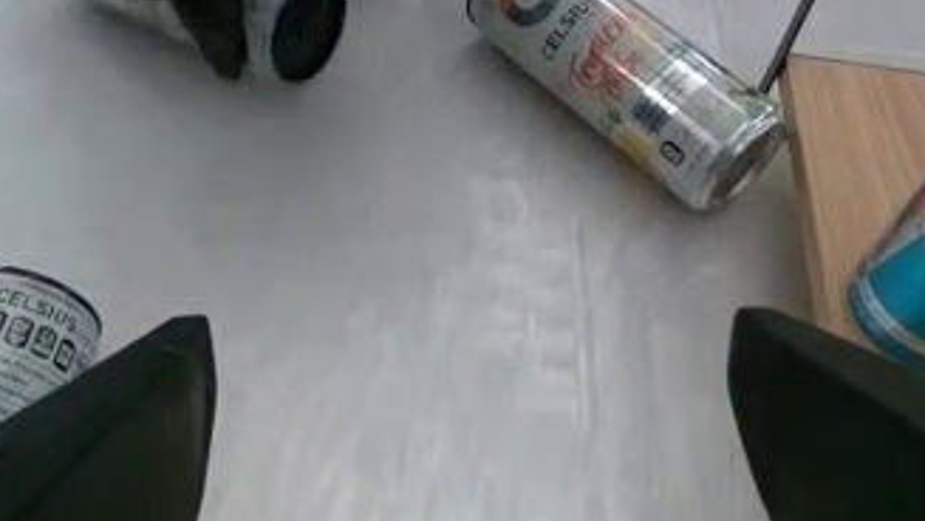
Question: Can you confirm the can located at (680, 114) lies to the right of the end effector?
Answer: Yes

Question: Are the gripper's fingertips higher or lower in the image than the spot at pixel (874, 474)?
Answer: Higher

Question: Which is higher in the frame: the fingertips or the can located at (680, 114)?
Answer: The can located at (680, 114)

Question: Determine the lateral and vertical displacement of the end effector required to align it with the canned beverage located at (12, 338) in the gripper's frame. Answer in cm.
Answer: left: 13.2 and down: 8.9

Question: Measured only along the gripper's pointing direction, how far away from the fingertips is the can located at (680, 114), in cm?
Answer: 28.2

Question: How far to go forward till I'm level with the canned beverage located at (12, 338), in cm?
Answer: 17.0

